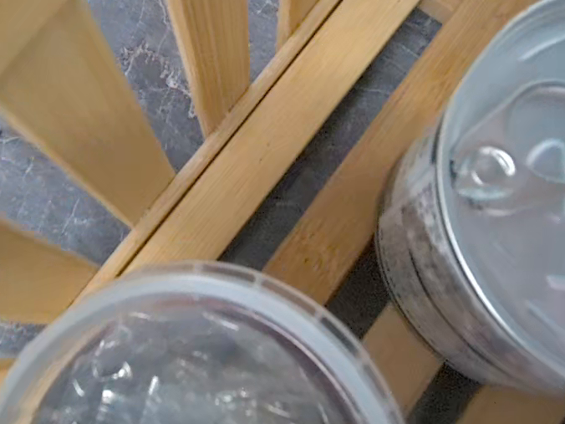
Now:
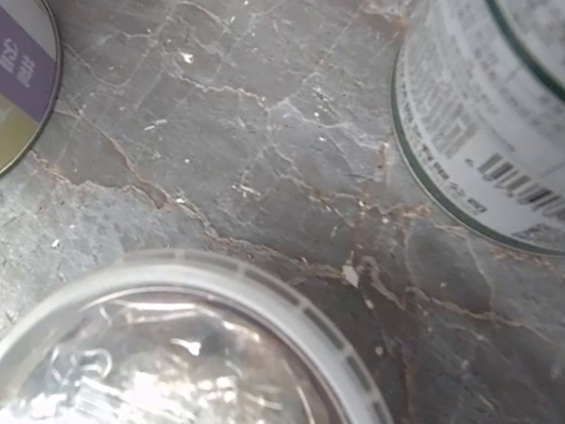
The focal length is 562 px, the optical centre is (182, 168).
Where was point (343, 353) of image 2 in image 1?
moved
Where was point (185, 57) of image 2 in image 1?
out of view
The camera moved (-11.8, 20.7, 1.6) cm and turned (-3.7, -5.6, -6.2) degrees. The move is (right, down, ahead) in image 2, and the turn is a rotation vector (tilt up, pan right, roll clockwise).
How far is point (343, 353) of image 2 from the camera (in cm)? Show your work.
Same point in image 1: it moved, so can't triangulate
Depth by eye ≈ 8.3 cm
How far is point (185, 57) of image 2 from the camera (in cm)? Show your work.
Same point in image 1: out of view, so can't triangulate
Depth by eye ≈ 16.4 cm
